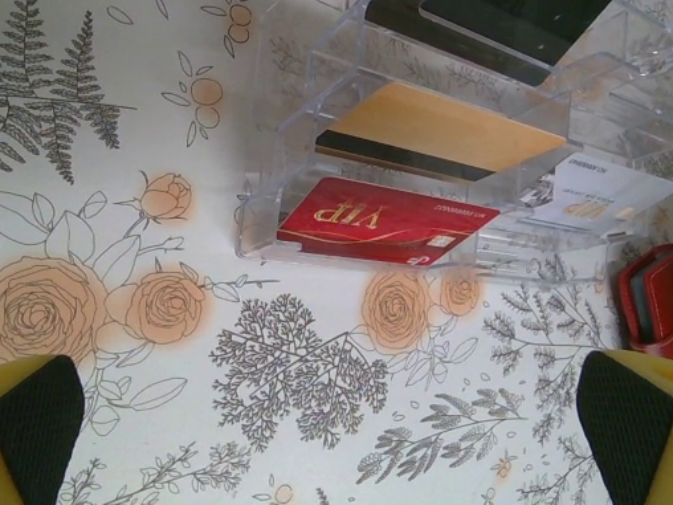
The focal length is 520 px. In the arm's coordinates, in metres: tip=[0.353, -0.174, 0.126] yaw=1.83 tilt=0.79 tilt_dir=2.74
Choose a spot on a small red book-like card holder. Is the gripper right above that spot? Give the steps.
Small red book-like card holder: pixel (655, 286)
Spot straight below the gripper: (168, 321)
Error right in the picture ≈ 0.290 m
Error up in the picture ≈ 0.001 m
Picture right, in the arm's axes = (cos(yaw), sin(yaw)) = (cos(1.83), sin(1.83)) = (-0.256, 0.967)
Picture up, in the arm's axes = (-sin(yaw), cos(yaw)) = (-0.967, -0.256)
Move = error right × picture right + error up × picture up = 0.290 × (-0.256, 0.967) + 0.001 × (-0.967, -0.256) = (-0.075, 0.280) m
Goal = tip + move = (0.353, -0.174) + (-0.075, 0.280) = (0.278, 0.106) m
Length of the move = √((-0.075)² + 0.280²) = 0.290 m
Lined up (within 0.02 m)? 0.290 ≥ 0.02, so no
